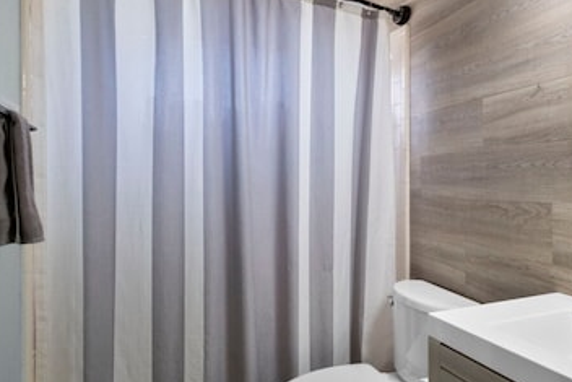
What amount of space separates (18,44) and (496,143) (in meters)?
1.59

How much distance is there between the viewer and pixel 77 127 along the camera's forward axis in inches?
64.2

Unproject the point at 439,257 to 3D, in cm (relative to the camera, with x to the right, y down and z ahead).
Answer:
(64, 27, 168)

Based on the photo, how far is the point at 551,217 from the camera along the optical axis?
114cm

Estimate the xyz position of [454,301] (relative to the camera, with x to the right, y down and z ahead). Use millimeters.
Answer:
(604, 393, 1449)

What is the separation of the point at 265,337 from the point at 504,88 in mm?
1321

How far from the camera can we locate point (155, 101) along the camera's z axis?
1697 mm

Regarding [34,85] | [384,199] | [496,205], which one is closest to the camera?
[496,205]

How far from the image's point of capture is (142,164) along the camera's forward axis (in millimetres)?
1688

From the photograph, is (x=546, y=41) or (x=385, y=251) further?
(x=385, y=251)

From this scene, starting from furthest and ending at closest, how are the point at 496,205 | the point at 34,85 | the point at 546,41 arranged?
the point at 34,85
the point at 496,205
the point at 546,41

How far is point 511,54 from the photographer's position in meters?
1.27

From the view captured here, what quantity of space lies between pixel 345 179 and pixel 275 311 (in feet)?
2.05

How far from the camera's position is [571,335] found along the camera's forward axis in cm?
97

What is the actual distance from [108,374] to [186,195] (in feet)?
2.26

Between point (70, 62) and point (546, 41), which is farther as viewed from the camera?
point (70, 62)

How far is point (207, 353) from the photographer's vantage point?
174cm

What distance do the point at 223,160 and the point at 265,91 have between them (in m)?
0.33

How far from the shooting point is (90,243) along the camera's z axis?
1655 millimetres

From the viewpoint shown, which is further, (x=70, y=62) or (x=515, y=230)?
(x=70, y=62)

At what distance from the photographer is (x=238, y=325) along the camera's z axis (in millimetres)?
1773

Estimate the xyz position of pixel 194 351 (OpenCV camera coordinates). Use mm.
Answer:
(-331, 613, 1743)

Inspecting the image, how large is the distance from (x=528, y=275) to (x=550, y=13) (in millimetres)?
796
